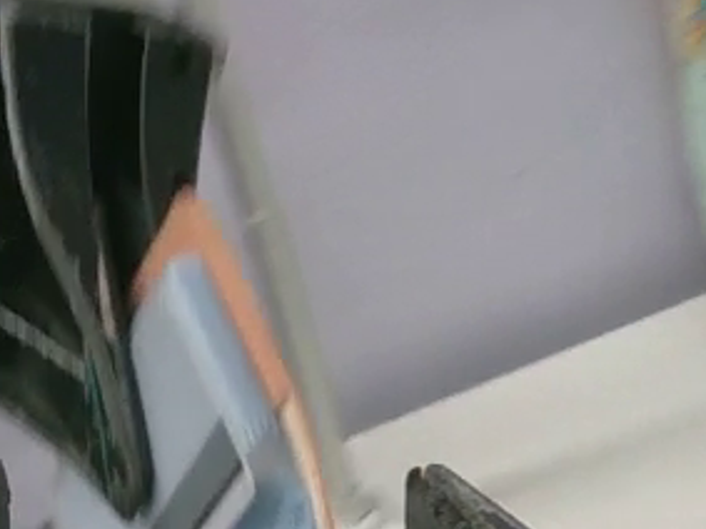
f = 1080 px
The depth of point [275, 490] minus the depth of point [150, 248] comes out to -5.3 cm.
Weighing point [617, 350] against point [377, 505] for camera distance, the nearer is point [377, 505].
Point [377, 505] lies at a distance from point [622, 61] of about 37.5 cm.
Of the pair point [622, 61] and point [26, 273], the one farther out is point [622, 61].
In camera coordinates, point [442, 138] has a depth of 82.5 cm.
